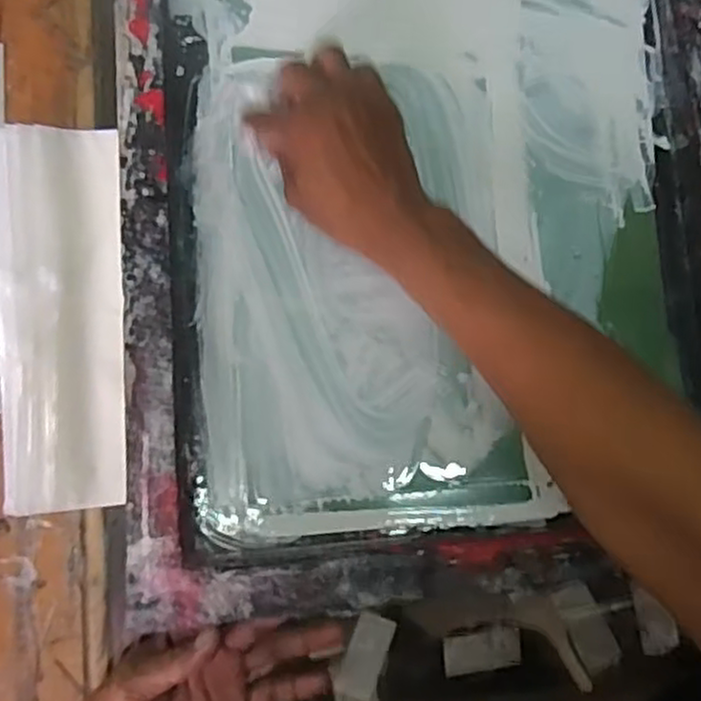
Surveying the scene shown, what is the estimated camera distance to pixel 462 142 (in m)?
0.485

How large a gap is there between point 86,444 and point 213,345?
109 mm

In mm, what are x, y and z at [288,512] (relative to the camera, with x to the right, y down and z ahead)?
(-38, 100, 465)

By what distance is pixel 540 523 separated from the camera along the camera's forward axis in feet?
1.555

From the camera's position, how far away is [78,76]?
1.632ft

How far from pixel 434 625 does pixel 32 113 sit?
1.473ft

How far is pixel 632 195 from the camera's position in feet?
1.598

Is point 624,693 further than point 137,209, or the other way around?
point 624,693

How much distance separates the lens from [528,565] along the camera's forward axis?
0.445m

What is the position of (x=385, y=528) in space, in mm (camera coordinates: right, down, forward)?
(24, 112, 470)

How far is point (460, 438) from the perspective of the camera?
478mm

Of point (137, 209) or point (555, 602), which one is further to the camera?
point (555, 602)

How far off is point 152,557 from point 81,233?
0.214m

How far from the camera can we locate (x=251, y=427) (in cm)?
47.0

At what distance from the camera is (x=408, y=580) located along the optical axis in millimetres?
440

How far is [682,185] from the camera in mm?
481

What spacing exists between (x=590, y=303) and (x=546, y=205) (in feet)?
0.243

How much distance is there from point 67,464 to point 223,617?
0.479 ft

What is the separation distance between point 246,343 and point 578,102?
28.6 cm

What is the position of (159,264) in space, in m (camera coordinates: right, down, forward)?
(-0.115, -0.053, 0.444)

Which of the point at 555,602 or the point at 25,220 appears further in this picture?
the point at 555,602
